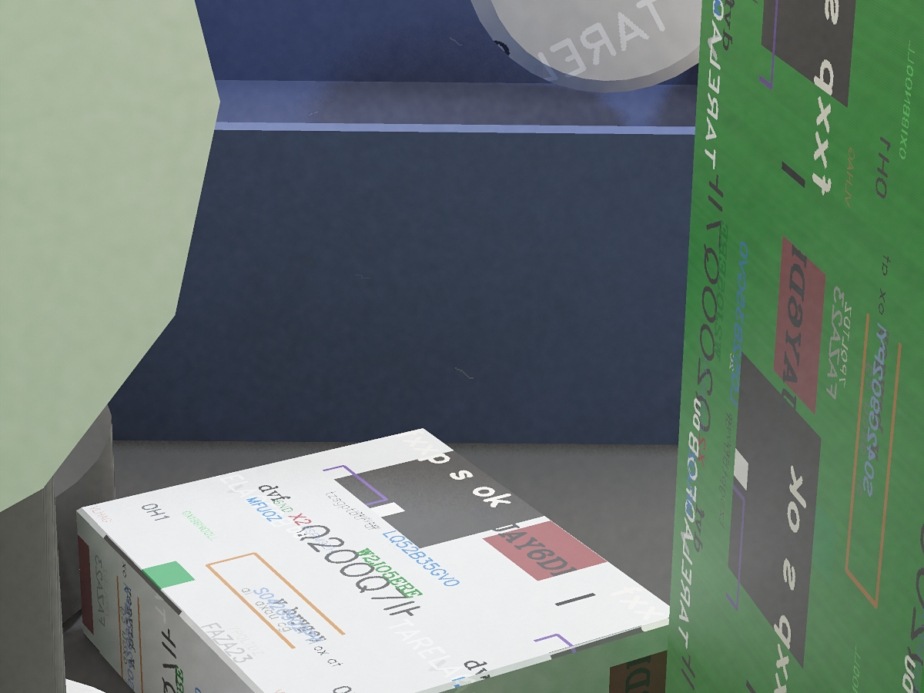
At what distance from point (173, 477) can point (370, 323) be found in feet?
0.18

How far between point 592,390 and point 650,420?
0.051 feet

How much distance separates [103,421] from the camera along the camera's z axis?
18.35 inches

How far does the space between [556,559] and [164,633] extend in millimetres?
72

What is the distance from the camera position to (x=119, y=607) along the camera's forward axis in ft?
1.41

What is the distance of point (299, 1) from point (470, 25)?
0.194 feet

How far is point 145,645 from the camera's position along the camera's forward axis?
1.379 ft

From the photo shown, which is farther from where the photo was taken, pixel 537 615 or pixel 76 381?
pixel 537 615

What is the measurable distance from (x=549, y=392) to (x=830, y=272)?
228 millimetres

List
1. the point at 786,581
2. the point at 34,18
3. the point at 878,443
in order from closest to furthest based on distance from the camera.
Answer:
the point at 34,18
the point at 878,443
the point at 786,581

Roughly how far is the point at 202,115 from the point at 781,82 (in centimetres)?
11.0

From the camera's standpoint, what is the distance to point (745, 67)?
1.086 ft

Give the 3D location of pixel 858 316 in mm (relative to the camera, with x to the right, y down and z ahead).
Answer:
(51, -4, 298)

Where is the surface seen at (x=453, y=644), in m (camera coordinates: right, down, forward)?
(-0.001, 0.051, 0.393)

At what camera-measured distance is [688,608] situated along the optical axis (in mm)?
376

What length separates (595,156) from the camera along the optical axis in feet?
1.67

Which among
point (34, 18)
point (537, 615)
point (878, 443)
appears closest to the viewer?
point (34, 18)

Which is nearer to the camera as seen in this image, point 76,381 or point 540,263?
point 76,381

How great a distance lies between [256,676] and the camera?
38.2cm

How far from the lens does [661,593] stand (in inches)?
18.50

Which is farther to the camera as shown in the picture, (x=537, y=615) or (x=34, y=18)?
(x=537, y=615)

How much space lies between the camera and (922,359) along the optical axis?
0.917ft

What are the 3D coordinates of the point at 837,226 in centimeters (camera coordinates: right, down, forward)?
(4.9, -1.6, 30.2)
